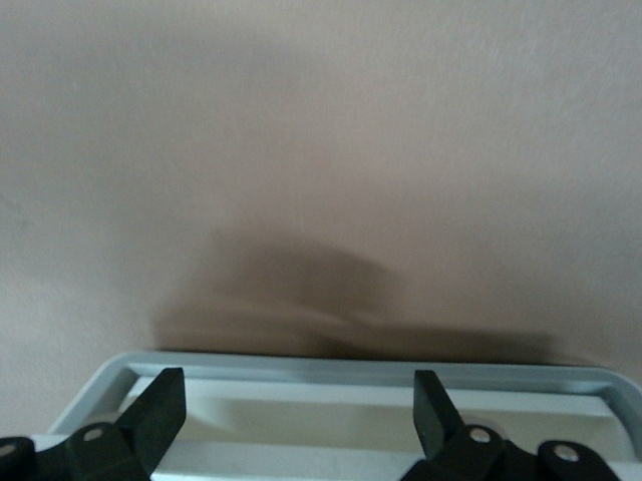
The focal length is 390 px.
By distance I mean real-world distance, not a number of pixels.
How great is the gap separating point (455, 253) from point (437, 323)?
0.042m

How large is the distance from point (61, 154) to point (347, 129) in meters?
0.137

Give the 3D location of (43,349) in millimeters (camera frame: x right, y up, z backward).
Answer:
(-175, -65, -240)

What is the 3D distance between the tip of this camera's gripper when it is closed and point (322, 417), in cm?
4.2

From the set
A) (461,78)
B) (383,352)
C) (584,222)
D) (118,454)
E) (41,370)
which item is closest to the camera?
(118,454)

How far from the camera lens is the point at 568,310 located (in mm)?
196

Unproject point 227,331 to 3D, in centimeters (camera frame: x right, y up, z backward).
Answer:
(-5.5, -4.9, -22.1)

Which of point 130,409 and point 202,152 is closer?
point 130,409

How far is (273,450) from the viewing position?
15.2 centimetres

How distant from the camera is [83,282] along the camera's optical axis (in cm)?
21.6

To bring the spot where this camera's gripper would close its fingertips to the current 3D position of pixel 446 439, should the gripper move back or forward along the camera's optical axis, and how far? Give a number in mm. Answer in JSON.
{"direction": "back", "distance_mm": 52}

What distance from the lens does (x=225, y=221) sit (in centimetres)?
19.2

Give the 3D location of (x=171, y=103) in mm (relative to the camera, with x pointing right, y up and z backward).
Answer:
(-68, 62, -171)

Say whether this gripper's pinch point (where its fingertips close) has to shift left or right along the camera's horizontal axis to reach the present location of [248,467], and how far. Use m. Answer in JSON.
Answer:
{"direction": "left", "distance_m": 0.018}

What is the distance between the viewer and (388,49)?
0.154 metres

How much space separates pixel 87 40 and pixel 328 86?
10.4cm

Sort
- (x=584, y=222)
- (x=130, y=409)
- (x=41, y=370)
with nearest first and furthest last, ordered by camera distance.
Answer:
(x=130, y=409)
(x=584, y=222)
(x=41, y=370)

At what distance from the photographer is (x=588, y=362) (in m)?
0.209

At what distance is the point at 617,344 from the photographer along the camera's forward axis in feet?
0.664

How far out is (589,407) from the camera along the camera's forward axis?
0.634 ft

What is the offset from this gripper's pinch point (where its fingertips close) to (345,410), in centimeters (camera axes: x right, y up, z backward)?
(2.1, -2.2, -3.2)

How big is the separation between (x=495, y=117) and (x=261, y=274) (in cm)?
13.1

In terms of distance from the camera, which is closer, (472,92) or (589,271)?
(472,92)

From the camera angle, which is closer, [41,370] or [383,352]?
[383,352]

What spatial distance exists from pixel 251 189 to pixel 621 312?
0.637 feet

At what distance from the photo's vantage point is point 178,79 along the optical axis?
166mm

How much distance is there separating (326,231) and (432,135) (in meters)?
0.065
